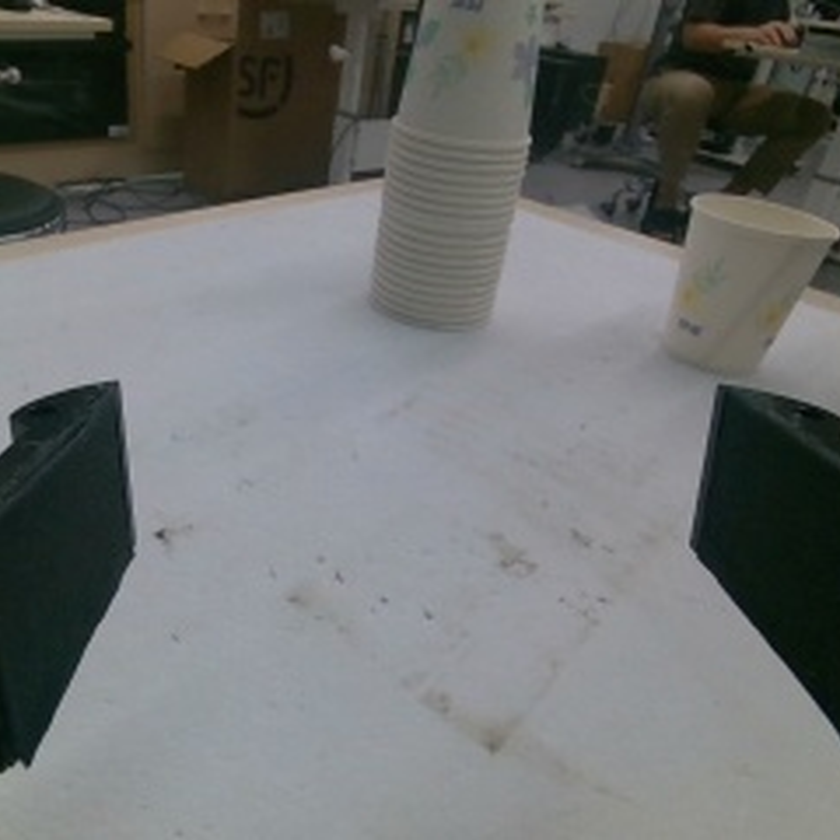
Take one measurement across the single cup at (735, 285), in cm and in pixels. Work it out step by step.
Actual size ≈ 6.0 cm
Opposite edges: (679, 270), (797, 302)
Size in the image = √((797 - 679)² + (302 - 270)²) = 122 px
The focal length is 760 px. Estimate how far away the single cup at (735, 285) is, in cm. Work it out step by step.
Depth = focal length × actual size / size in the image = 760 × 6.0 / 122 = 37.4 cm
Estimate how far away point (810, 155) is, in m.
2.865
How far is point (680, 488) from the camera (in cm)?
31.0
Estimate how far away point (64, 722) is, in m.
0.184
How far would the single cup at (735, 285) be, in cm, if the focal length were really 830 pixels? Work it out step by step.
Depth = focal length × actual size / size in the image = 830 × 6.0 / 122 = 40.8 cm
